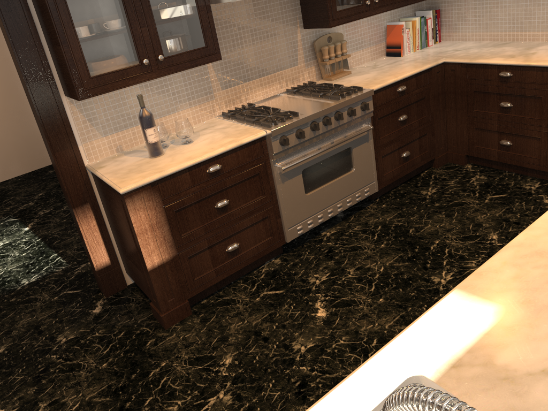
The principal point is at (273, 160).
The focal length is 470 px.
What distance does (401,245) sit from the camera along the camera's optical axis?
10.2 feet

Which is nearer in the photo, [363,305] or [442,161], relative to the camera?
[363,305]

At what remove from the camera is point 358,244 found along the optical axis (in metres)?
3.20

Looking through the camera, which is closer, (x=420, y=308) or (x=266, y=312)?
(x=420, y=308)

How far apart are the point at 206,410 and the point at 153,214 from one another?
999mm

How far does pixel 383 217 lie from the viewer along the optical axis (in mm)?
3462

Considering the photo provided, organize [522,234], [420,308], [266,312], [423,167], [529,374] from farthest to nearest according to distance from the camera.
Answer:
[423,167], [266,312], [420,308], [522,234], [529,374]

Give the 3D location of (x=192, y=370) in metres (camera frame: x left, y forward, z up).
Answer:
(0.42, 2.41, -1.07)

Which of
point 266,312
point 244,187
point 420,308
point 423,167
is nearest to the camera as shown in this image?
point 420,308

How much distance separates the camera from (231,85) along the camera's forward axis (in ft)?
11.1

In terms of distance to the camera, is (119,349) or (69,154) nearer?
(119,349)

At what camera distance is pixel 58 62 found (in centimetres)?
258

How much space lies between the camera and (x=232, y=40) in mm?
3320

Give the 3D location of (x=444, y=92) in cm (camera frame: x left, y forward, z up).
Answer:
(-141, 391, 56)

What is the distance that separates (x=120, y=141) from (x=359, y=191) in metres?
1.72

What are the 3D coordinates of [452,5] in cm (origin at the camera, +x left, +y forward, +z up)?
(-160, 425, 140)

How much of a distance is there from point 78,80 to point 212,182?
0.90 metres

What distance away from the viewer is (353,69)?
4.00 metres

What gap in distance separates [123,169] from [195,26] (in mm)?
945

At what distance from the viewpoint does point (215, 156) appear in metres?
2.73

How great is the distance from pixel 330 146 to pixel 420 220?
0.85 m

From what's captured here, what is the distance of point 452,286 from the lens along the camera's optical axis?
2.65 meters

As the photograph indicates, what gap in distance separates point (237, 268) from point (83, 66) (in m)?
1.50
